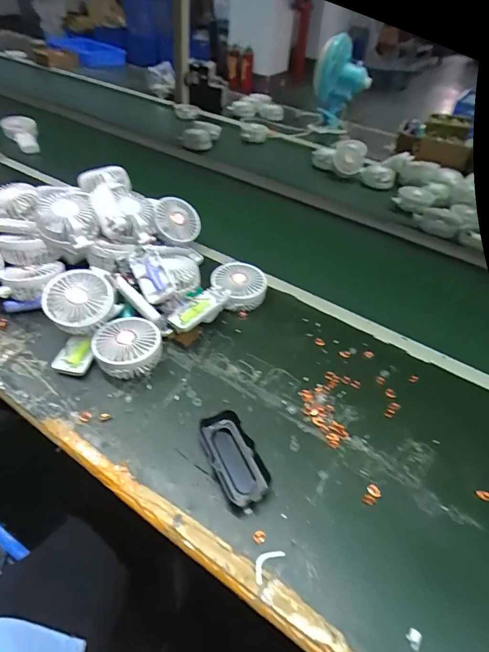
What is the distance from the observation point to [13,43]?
1572mm

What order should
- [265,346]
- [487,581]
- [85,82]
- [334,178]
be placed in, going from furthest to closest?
[85,82] > [334,178] > [265,346] > [487,581]

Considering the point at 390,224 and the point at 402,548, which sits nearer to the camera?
the point at 402,548

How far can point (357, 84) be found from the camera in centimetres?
121.9

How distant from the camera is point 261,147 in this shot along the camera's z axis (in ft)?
3.806

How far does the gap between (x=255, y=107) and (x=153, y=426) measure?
1.237 meters

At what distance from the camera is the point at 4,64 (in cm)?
161.2

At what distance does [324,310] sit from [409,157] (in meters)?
0.675

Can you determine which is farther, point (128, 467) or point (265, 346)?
point (265, 346)

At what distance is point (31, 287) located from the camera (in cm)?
56.5

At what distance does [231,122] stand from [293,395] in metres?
1.002

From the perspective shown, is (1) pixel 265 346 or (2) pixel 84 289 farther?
(1) pixel 265 346

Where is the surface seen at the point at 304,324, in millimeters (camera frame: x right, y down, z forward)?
(96, -3, 600)

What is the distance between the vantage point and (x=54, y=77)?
1.560 metres

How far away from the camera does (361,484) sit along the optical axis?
16.92 inches

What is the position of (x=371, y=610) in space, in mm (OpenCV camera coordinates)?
(120, 267, 354)

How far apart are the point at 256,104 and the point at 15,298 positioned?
110.8cm

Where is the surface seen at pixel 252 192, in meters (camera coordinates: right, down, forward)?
(0.021, -0.330, 0.928)

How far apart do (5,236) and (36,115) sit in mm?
1001

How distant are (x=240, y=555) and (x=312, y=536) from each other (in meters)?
0.077

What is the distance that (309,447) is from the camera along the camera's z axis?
1.501 ft

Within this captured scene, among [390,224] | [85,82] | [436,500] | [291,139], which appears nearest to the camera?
[436,500]

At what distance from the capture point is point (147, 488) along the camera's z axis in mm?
419
